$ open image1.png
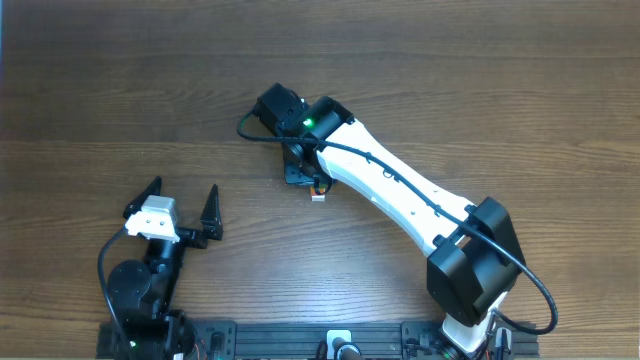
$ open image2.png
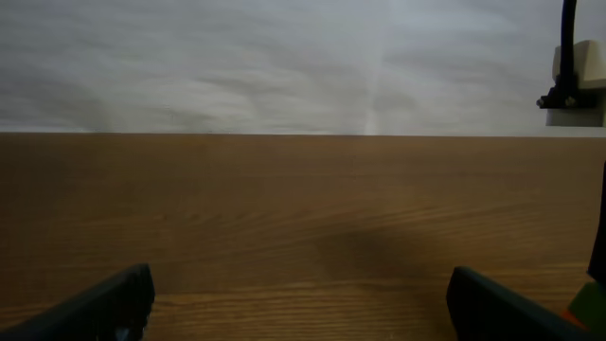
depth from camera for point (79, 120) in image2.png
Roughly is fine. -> 23 inches
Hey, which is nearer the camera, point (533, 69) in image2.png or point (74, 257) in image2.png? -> point (74, 257) in image2.png
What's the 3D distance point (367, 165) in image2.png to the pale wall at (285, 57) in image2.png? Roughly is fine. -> 10 inches
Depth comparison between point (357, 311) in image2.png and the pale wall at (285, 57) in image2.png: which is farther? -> the pale wall at (285, 57) in image2.png
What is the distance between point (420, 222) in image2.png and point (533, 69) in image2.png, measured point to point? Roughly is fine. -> 20 inches
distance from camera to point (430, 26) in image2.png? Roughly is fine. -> 23 inches
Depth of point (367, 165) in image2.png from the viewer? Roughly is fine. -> 22 inches
